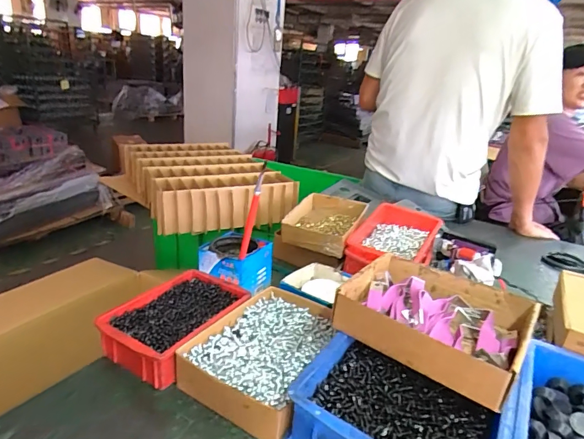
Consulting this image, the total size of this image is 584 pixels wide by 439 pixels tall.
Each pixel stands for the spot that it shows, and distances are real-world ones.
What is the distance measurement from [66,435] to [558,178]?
1.798 meters

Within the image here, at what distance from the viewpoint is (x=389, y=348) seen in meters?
0.491

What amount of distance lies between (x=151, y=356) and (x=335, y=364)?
0.742 ft

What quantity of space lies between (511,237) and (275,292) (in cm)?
82.4

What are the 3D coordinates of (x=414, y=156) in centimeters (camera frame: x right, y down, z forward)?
(35.3, -18.0, 118.6)

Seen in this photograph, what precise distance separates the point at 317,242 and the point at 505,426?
430 mm

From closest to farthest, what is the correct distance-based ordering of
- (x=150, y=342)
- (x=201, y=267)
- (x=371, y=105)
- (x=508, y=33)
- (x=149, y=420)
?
1. (x=149, y=420)
2. (x=150, y=342)
3. (x=201, y=267)
4. (x=508, y=33)
5. (x=371, y=105)

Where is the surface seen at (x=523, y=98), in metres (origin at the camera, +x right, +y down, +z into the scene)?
(0.620, -0.322, 1.100)

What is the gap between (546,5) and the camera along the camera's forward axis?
1.042 m

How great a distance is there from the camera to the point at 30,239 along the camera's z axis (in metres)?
2.521

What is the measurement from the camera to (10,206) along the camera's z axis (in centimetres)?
246.1

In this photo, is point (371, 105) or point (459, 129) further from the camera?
point (371, 105)

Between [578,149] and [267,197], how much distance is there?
124.9 cm

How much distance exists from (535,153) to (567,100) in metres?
0.733

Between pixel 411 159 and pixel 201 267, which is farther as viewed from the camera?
pixel 411 159

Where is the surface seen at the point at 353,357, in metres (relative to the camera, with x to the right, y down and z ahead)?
(0.079, 0.176, 0.528)

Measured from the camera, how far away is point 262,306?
0.644 m

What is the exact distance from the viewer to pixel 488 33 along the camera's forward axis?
109.0cm

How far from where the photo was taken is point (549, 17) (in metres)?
1.035

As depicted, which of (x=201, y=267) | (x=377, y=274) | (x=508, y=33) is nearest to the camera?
(x=377, y=274)

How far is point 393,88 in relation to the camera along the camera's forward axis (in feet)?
3.789

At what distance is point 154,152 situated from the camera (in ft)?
4.027

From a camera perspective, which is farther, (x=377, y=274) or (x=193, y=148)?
(x=193, y=148)
